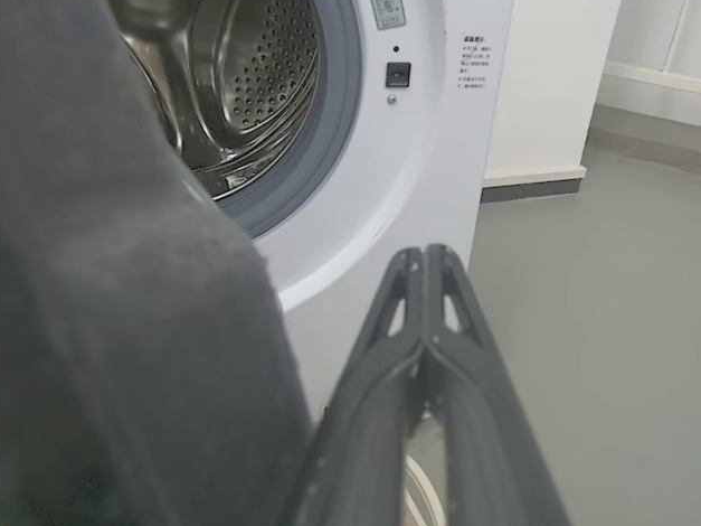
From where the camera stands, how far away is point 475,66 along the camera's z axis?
0.466 meters

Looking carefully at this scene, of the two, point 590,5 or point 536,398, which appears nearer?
point 536,398

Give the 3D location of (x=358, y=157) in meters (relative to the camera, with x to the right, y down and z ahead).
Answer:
(0.008, -0.099, 0.512)

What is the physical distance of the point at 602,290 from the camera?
3.255ft

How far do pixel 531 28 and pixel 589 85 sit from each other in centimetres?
22.4

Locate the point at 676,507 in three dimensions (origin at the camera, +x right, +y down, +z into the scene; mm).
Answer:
(401, 305, 639)

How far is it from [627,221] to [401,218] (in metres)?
0.880

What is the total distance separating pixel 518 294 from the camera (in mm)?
984

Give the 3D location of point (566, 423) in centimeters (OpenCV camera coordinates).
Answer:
(30.1, 22.6, 74.7)

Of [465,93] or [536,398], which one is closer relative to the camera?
[465,93]

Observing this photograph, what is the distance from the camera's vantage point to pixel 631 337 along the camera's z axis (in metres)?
0.883

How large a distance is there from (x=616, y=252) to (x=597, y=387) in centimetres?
40.8

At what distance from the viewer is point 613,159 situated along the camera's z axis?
1472 mm

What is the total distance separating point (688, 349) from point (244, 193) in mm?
769

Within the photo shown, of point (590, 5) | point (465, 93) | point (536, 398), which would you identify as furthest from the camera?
point (590, 5)

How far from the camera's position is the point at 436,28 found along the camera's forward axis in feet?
1.489

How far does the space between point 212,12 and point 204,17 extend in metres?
0.018

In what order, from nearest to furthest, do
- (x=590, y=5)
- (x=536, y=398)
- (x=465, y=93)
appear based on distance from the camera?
(x=465, y=93) < (x=536, y=398) < (x=590, y=5)

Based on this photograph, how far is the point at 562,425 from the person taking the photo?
2.453 feet

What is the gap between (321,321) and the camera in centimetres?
58.9

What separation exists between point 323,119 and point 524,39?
2.488 feet

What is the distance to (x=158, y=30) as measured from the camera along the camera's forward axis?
739 millimetres

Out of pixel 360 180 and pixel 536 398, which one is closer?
pixel 360 180
